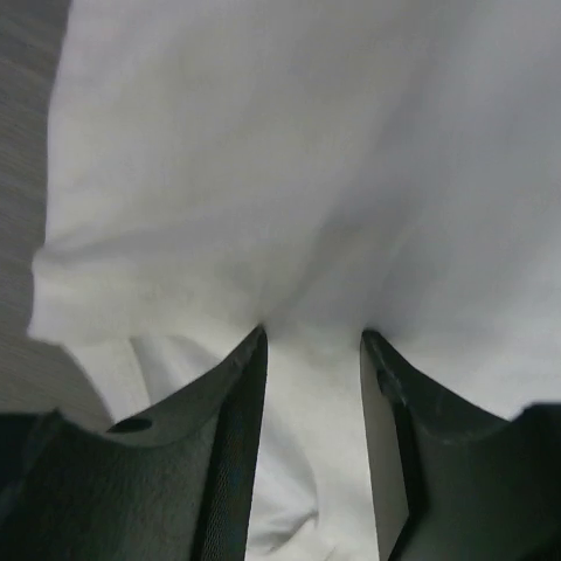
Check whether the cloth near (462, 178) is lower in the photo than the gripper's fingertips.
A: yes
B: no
B
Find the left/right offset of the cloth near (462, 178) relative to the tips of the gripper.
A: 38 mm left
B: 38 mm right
B
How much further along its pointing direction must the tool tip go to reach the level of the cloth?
14 mm
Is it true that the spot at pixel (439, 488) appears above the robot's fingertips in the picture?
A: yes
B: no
B
